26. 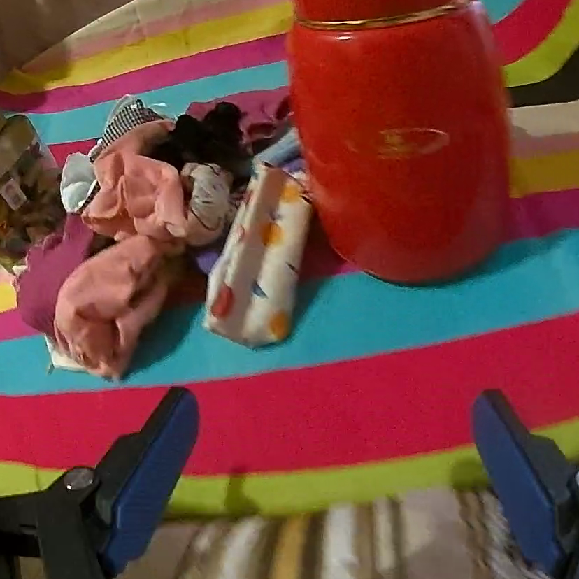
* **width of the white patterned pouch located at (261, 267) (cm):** 5.0
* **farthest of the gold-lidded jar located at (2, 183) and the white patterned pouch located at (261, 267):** gold-lidded jar
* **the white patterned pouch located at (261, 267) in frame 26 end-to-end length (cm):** 11.9
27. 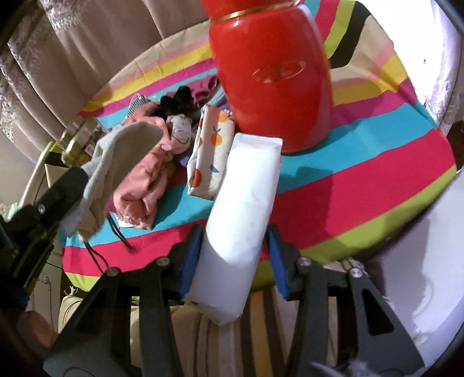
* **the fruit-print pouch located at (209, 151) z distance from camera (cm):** 20.7
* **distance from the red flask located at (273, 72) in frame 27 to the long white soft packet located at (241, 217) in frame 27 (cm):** 12.3
